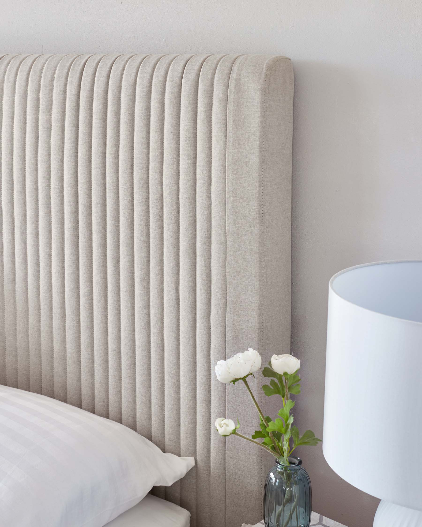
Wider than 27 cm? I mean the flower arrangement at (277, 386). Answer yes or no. No
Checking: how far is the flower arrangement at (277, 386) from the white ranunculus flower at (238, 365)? 9 cm
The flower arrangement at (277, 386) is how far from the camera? 122 cm
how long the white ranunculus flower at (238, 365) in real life 7 cm
